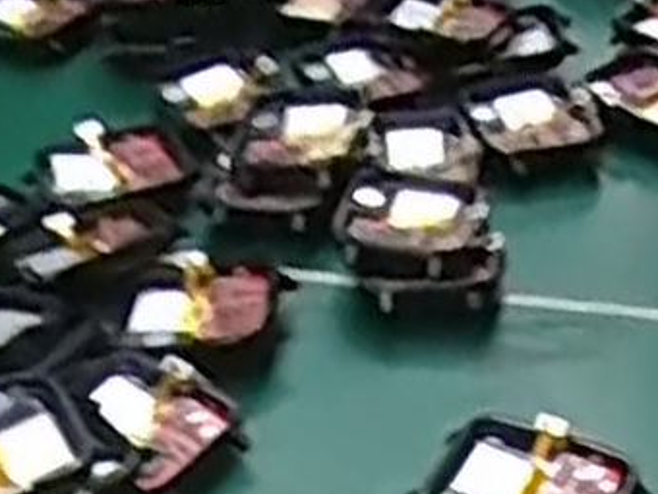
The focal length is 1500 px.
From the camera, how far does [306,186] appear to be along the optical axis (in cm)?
42.0

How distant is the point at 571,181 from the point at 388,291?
0.089 m

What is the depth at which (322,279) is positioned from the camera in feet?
1.329

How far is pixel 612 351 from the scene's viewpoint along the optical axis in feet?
1.232

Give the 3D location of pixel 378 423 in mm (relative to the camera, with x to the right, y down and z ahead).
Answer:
(12, 43, 363)

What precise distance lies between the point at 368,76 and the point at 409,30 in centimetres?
2.1

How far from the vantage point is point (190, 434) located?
0.351 m

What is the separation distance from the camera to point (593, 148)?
443mm

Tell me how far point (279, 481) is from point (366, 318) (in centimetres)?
6.2

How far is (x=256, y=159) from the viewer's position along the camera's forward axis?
0.430m

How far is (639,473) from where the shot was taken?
340 mm

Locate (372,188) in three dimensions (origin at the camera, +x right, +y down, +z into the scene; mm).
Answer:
(12, -16, 413)

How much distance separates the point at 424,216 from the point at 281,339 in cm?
5.3

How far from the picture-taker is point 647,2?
1.684 feet

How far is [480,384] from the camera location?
369 millimetres

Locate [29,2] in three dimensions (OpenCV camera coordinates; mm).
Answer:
(-103, -84, 535)

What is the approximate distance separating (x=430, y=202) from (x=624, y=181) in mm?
69

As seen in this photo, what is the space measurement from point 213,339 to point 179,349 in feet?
0.039

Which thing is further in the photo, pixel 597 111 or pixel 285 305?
pixel 597 111
